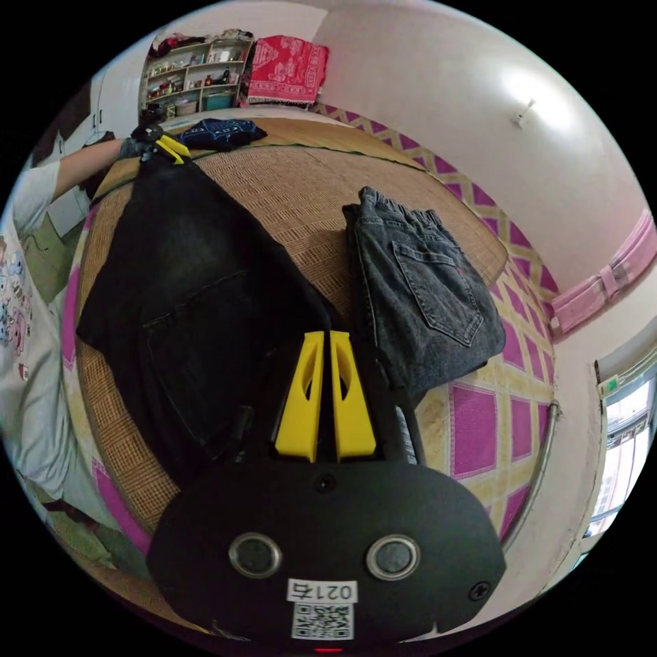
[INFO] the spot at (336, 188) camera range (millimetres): 539
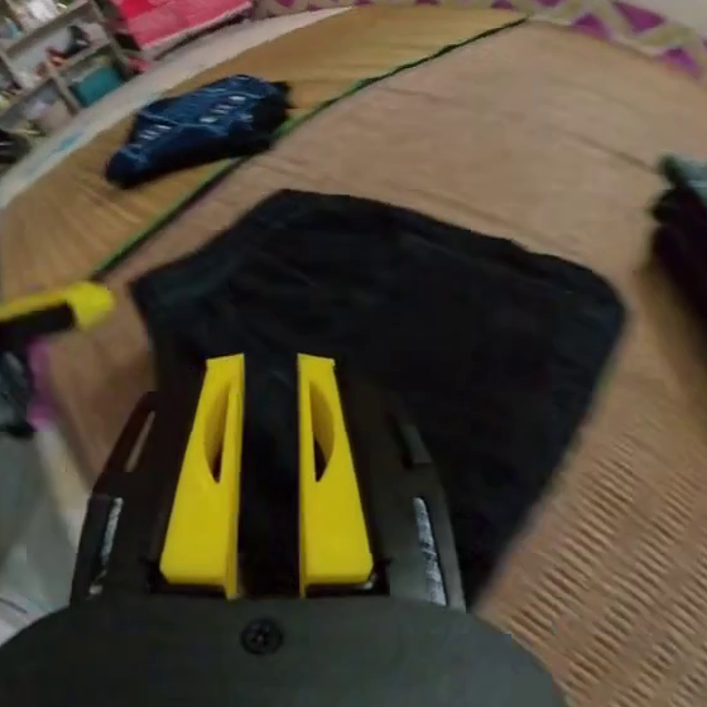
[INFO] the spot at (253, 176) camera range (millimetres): 524
